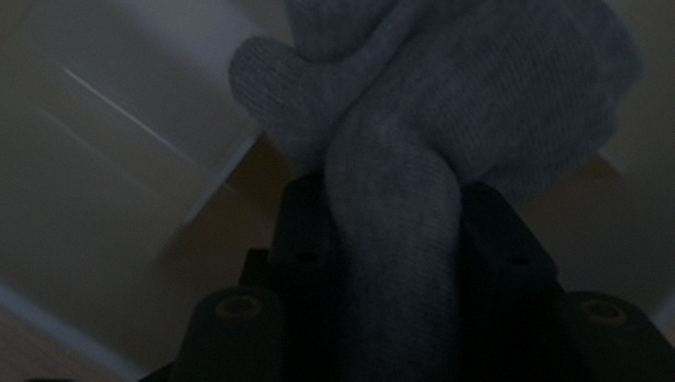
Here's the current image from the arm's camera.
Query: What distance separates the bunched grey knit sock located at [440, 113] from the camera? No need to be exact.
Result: Close to 0.08m.
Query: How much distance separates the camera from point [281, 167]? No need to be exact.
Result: Depth: 0.15m.
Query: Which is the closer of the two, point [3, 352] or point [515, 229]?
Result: Point [515, 229], it seems.
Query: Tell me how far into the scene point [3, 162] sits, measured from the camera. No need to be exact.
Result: About 0.09m from the camera.
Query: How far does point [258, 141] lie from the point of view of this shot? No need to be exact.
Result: Somewhere near 0.14m.
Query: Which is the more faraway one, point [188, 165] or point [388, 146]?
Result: Probably point [188, 165].
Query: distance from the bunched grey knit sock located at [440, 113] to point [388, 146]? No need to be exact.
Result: The distance is about 0.01m.
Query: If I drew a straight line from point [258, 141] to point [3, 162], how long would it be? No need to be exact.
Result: Around 0.06m, point to point.
